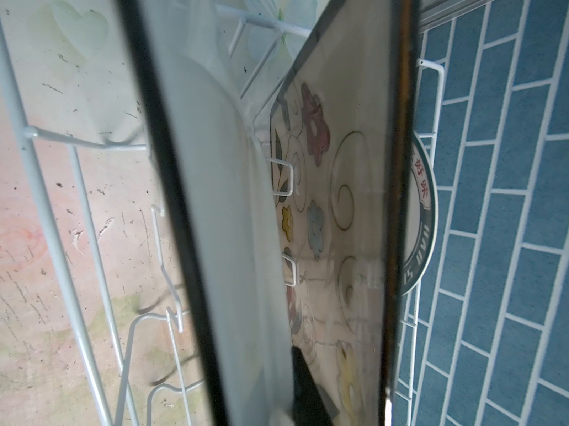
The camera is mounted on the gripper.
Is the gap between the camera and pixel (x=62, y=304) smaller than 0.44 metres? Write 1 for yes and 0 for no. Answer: 1
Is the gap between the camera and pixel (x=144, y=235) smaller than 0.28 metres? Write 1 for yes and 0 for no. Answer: 1
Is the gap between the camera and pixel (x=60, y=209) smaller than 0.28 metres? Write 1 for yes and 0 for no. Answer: 1
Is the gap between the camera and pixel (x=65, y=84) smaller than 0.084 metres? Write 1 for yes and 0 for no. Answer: 0
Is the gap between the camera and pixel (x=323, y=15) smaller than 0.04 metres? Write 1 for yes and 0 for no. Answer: 0
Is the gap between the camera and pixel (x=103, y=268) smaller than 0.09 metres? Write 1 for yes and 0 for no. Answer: 0
